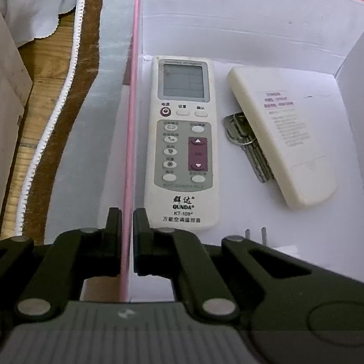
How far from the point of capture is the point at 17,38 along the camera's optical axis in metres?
0.239

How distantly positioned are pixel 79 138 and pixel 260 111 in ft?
0.452

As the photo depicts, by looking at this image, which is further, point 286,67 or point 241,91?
point 286,67

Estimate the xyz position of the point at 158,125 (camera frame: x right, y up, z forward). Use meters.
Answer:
(-0.017, 0.041, 0.224)

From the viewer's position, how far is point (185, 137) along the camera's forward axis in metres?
0.223

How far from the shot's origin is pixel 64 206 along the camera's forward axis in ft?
0.703

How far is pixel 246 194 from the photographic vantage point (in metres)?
0.233

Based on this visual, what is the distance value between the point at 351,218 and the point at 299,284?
20.3cm

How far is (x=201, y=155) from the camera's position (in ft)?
0.723

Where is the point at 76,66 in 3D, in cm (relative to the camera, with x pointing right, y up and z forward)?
(-8.9, 10.0, 25.0)

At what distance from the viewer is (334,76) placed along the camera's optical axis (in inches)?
11.10

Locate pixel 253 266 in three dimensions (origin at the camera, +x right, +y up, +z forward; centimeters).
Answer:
(2.0, -2.3, 8.2)

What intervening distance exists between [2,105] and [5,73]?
2.4 cm

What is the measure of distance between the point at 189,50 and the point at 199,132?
0.261ft

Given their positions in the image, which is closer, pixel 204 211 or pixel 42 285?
pixel 42 285

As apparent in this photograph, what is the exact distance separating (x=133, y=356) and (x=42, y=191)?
195mm

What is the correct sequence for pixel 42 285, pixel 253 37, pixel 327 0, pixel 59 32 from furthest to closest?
pixel 59 32, pixel 253 37, pixel 327 0, pixel 42 285

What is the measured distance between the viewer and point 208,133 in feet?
0.743

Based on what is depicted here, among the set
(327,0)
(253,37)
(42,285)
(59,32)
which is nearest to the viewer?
(42,285)

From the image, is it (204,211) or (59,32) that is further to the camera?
(59,32)

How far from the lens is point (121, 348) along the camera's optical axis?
49mm

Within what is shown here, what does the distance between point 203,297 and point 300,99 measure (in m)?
0.245

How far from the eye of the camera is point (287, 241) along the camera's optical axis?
0.226m
